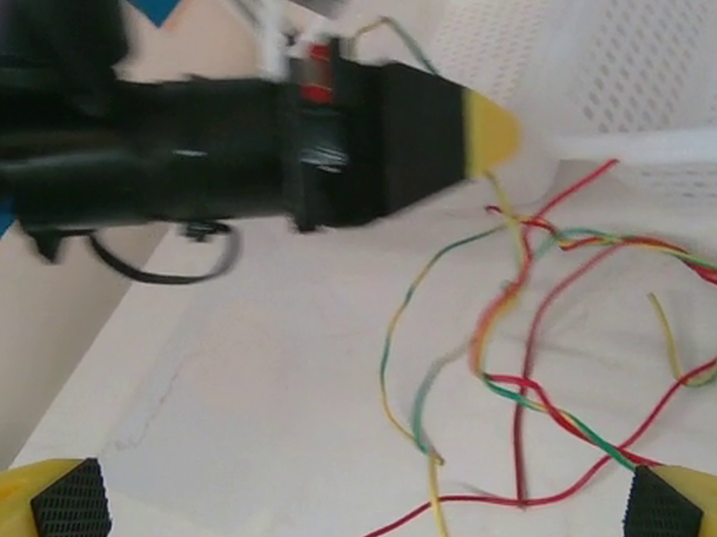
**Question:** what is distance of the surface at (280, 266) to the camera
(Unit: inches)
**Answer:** roughly 23.2 inches

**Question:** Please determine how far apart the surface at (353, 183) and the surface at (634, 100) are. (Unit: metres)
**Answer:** roughly 0.209 metres

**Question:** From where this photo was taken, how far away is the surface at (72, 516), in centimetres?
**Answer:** roughly 8.6 centimetres

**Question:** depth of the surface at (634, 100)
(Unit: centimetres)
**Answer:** roughly 37.0 centimetres

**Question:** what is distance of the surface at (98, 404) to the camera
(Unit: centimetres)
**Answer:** roughly 65.3 centimetres

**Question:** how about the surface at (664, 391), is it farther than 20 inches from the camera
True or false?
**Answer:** false

